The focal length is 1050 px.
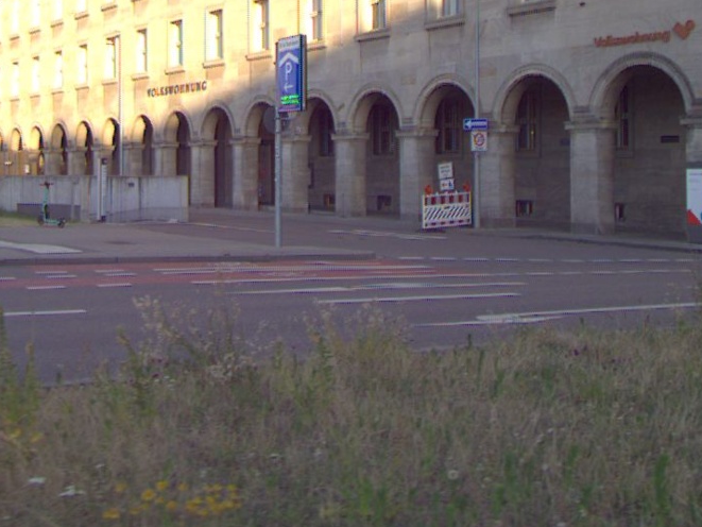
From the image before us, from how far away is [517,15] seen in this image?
3143 cm

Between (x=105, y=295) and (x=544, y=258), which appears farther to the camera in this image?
(x=544, y=258)

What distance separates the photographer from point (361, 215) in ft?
116

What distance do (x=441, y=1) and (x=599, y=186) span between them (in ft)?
28.5

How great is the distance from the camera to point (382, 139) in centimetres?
4206

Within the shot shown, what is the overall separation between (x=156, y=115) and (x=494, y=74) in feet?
70.6

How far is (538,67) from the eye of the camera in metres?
31.0

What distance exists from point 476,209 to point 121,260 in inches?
678

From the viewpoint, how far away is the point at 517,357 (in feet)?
24.1

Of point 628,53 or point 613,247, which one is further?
point 628,53

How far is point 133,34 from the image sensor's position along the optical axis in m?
50.9

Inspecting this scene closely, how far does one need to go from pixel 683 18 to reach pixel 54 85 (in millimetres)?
40595

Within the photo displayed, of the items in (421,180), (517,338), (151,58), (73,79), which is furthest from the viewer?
(73,79)

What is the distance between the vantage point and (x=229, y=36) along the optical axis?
1719 inches

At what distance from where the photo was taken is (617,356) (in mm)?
7422

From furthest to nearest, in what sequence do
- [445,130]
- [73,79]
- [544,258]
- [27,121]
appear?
1. [27,121]
2. [73,79]
3. [445,130]
4. [544,258]

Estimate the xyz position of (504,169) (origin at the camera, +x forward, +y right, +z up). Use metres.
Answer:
(33.04, 4.63, 2.81)

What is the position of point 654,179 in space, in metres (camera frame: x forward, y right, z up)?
(32.53, 8.81, 2.47)

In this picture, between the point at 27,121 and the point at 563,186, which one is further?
the point at 27,121

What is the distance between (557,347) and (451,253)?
1338cm

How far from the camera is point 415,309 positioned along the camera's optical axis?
11481 millimetres

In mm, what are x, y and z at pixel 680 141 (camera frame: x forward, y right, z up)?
(27725, 8144, 3013)

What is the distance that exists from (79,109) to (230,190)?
1612cm
